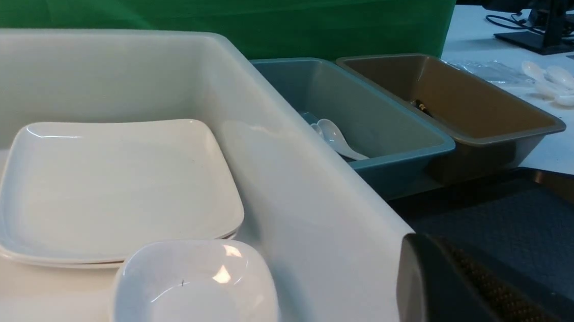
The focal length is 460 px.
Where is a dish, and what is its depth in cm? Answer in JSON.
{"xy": [187, 280], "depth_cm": 39.0}
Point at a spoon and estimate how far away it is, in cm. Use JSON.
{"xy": [327, 127], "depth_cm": 69.0}
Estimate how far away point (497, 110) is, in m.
0.741
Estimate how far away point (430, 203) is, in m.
0.591
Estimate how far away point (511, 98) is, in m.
0.724
